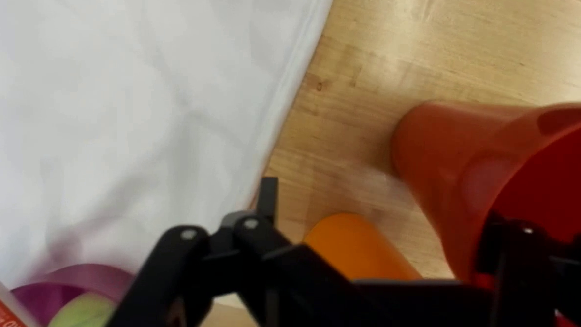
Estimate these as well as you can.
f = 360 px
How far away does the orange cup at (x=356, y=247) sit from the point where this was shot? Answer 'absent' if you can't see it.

Approximately 210 mm.

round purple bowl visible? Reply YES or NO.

YES.

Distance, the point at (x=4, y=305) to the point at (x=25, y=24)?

Approximately 167 mm.

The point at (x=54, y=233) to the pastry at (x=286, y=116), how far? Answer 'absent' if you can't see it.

absent

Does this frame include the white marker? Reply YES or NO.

NO.

